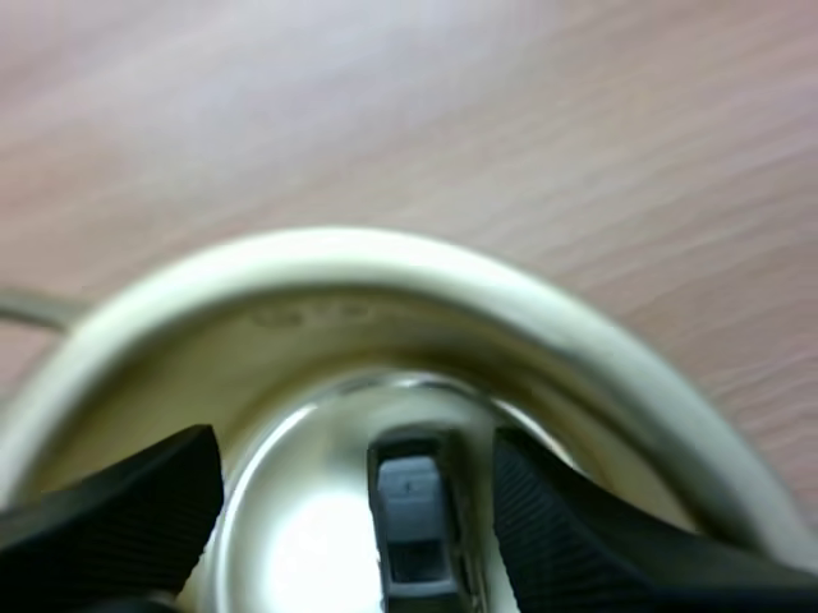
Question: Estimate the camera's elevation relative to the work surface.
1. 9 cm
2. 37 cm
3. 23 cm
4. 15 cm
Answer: 4. 15 cm

